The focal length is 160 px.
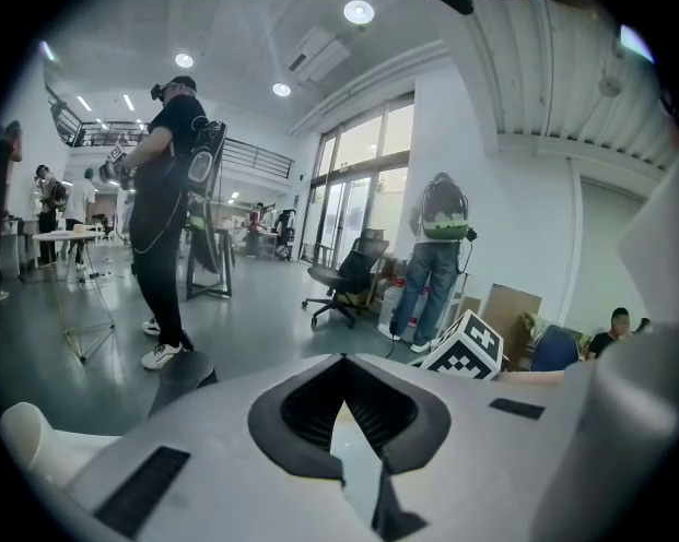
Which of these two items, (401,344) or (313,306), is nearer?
(401,344)

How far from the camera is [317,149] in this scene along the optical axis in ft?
15.260

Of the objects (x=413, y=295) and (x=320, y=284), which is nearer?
(x=413, y=295)

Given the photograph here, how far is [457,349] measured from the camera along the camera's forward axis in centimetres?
14.6

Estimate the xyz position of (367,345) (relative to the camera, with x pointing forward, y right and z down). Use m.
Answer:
(1.309, 0.239, 0.632)

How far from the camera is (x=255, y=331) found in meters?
1.163

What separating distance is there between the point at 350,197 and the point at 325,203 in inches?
34.89

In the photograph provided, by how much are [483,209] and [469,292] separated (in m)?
1.031

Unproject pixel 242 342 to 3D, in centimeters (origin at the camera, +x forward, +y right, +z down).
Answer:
(99.7, -67.5, 49.4)

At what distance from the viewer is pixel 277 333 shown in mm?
1211

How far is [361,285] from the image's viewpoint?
1.661 metres

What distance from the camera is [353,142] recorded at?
12.044ft

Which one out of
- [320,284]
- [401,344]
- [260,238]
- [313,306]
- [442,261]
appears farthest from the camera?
[260,238]

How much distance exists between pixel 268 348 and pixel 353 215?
126.73 inches

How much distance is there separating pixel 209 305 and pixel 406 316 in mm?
1831

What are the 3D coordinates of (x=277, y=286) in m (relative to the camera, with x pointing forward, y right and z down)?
(2.343, -0.916, 0.232)

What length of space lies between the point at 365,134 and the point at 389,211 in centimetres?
228.0

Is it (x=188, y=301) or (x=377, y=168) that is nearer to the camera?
(x=188, y=301)

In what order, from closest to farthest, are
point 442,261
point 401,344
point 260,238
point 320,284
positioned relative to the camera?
point 442,261 < point 401,344 < point 320,284 < point 260,238

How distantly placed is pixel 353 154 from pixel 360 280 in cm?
360.4

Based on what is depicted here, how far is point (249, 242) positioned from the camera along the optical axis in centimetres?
431.3

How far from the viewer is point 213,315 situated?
120.4cm

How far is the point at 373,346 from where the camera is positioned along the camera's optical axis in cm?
130.8
